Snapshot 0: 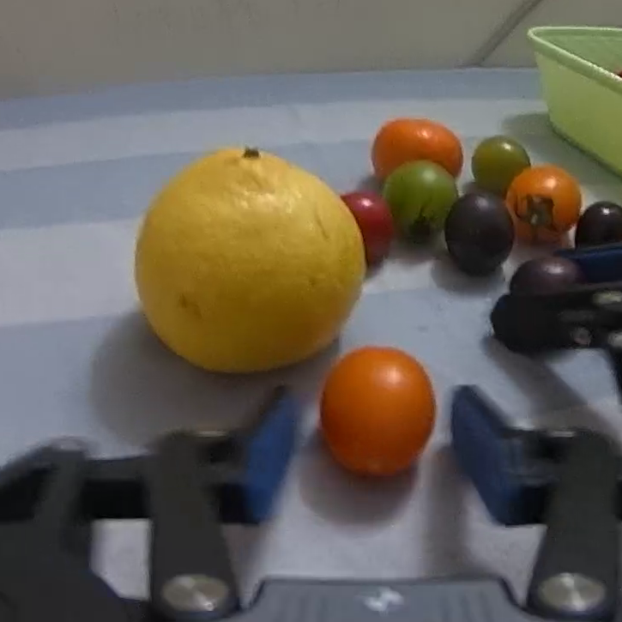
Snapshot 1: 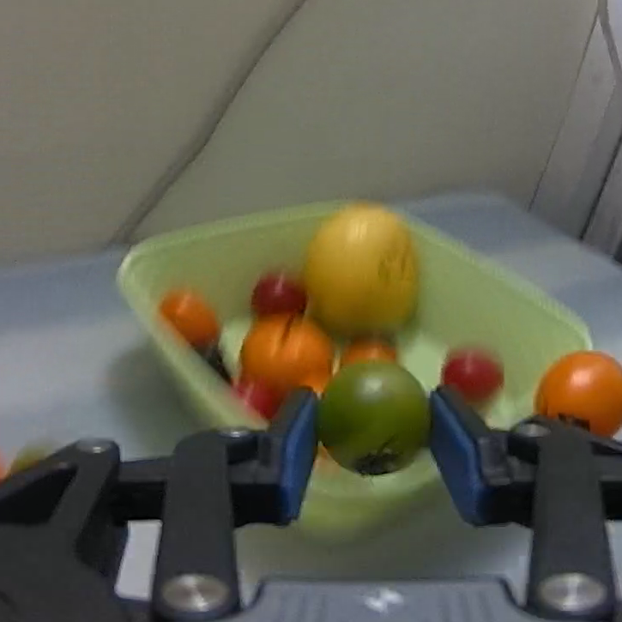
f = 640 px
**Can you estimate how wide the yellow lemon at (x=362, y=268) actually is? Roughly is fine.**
About 6 centimeters

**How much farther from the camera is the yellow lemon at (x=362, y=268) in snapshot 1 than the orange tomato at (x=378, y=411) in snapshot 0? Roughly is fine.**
17 centimeters

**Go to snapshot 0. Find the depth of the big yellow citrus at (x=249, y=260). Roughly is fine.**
About 16 centimeters

